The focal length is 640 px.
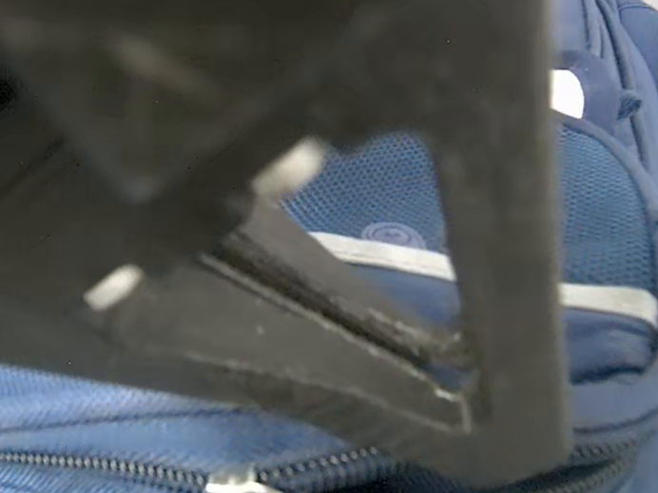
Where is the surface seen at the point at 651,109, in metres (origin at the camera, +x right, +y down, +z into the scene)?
(0.125, -0.052, 0.265)

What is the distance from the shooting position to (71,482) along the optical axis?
0.357ft

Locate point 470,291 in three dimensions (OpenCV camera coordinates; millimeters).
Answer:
(13, 4, 66)

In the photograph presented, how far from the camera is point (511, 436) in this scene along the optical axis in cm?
8.9

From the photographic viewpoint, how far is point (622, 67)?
279mm

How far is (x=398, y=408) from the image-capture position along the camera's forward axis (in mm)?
84

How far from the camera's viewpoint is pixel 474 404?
0.09 metres

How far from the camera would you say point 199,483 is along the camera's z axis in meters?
0.10

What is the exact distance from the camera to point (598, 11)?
0.30 meters

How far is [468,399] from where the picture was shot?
0.294ft

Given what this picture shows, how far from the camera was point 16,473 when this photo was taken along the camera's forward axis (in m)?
0.11
